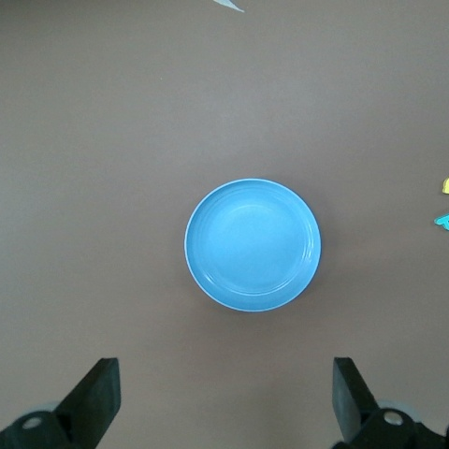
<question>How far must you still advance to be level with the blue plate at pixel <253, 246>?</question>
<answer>It's 38.3 cm.</answer>
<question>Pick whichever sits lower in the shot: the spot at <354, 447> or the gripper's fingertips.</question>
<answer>In the shot, the spot at <354, 447> appears lower than the gripper's fingertips.</answer>
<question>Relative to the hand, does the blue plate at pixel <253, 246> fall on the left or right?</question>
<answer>For the blue plate at pixel <253, 246>, it's right.</answer>
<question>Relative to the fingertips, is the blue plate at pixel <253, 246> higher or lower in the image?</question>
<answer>In the image, the blue plate at pixel <253, 246> appears higher than the fingertips.</answer>
